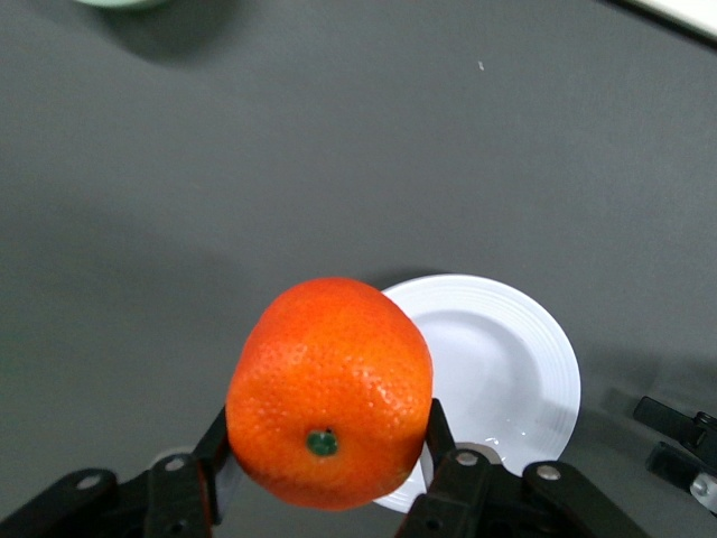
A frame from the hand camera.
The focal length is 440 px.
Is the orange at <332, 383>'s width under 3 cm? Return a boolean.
False
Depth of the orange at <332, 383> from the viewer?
11.6 cm.
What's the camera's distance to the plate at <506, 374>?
36.6 cm.
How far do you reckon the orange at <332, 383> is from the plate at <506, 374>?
28.7 cm.
